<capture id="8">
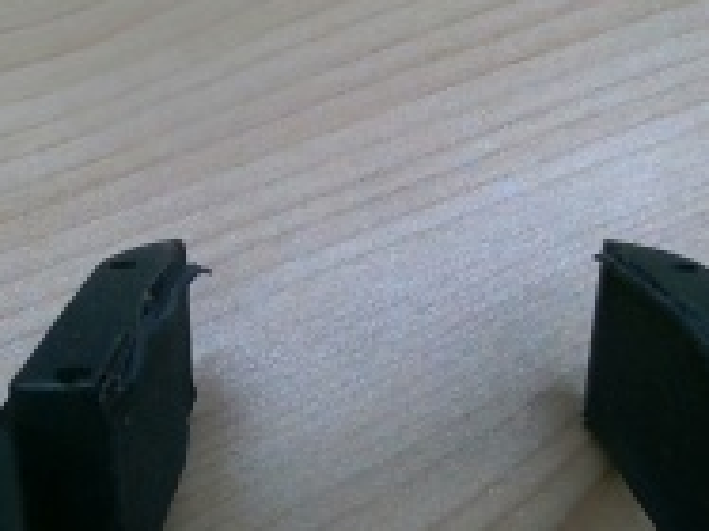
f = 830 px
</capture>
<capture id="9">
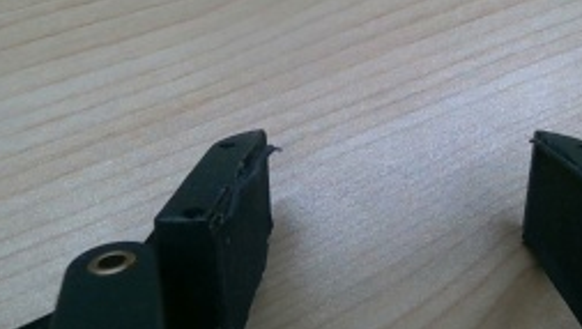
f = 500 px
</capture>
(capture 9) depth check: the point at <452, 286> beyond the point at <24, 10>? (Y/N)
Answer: N
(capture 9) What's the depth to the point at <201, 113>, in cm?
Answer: 12.9
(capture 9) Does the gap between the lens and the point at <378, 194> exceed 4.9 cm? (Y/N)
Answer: Y
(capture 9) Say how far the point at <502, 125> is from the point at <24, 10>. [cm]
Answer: 13.8
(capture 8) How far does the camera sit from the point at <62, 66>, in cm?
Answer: 13.9
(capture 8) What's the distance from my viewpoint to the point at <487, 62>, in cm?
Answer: 14.2
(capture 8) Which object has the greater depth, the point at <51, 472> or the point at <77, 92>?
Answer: point at <77, 92>
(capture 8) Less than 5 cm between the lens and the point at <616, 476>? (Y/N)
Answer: N
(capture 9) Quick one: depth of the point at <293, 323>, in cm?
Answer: 10.2
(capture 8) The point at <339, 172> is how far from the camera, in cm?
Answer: 12.9
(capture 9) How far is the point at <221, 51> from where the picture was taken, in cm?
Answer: 13.7
